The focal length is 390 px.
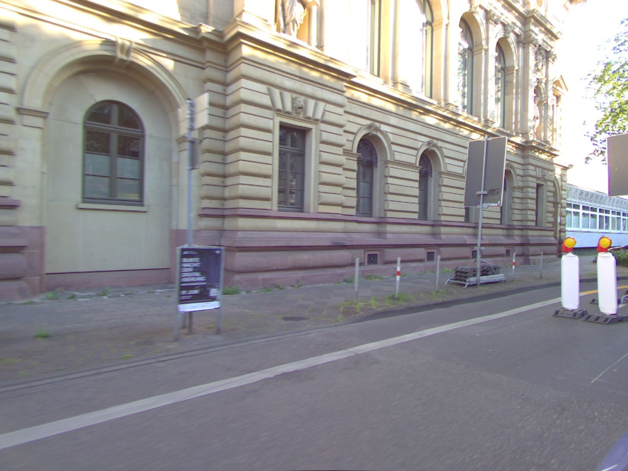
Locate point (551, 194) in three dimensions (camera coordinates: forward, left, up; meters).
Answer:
(20.07, -12.58, 2.11)

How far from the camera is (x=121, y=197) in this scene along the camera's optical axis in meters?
9.12

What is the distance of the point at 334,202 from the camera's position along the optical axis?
426 inches

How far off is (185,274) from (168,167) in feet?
15.9

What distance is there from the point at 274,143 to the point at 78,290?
5.24m

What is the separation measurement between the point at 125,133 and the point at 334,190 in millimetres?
5297

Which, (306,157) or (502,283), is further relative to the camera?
(502,283)

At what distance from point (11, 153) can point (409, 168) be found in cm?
1065

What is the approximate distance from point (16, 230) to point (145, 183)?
108 inches

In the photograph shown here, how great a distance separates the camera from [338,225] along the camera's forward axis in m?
10.9

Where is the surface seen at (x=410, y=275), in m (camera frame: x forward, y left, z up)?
(12.25, -3.07, -1.22)

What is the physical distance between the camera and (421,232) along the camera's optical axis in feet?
46.9

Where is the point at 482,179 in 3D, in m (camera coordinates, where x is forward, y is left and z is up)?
(11.59, -5.14, 1.63)

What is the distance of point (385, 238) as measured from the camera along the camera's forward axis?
1236cm

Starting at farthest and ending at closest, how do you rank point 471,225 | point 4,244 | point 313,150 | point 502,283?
point 471,225
point 502,283
point 313,150
point 4,244

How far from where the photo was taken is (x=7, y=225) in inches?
286

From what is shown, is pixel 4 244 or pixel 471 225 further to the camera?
pixel 471 225

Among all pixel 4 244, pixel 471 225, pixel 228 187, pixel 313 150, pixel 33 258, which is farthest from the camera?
pixel 471 225

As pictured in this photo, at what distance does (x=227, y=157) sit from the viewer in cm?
961

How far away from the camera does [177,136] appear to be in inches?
372

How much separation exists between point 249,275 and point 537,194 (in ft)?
53.7

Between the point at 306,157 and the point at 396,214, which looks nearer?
the point at 306,157

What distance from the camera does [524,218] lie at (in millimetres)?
18775
